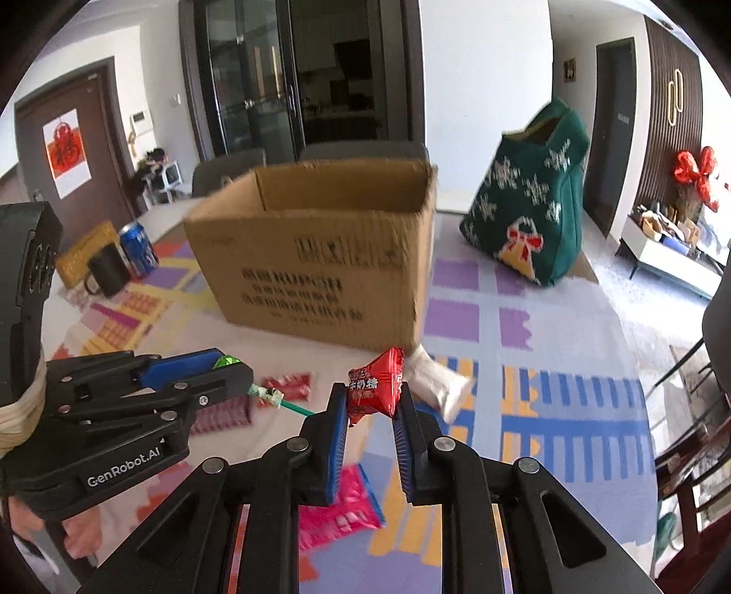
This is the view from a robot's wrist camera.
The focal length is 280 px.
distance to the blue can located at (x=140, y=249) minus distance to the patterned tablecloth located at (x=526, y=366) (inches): 6.3
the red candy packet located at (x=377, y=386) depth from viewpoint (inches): 4.2
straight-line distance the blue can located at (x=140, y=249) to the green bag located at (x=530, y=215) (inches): 26.5
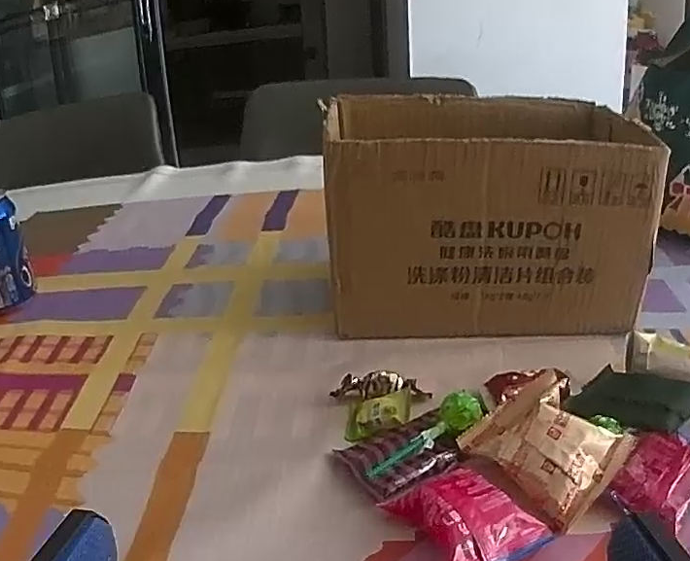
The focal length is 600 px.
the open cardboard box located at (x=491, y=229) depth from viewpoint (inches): 15.3
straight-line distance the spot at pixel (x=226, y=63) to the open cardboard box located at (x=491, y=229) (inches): 110.9
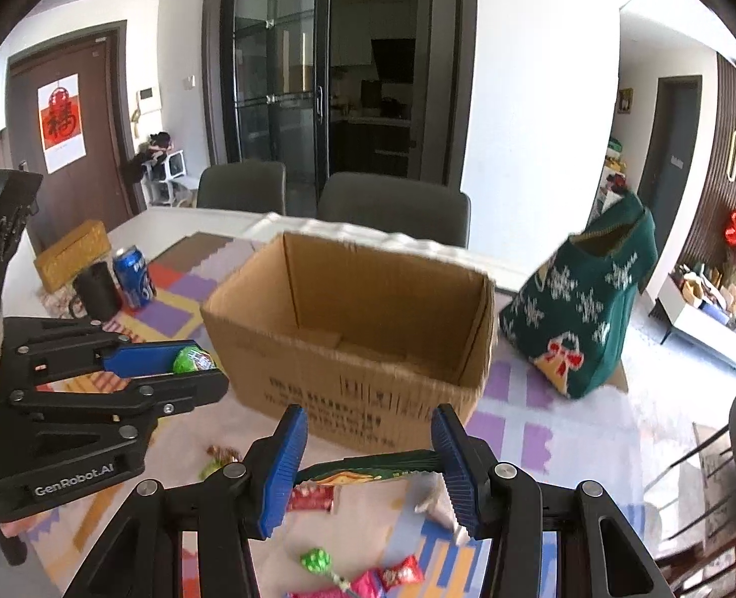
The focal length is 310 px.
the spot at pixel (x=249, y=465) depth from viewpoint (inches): 2.8
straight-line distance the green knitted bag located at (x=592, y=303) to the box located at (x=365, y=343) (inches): 11.3
